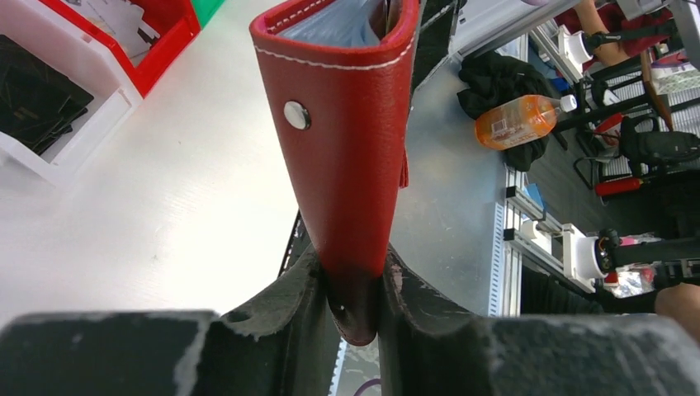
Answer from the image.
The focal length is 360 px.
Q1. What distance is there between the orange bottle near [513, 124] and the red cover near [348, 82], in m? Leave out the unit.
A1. 0.792

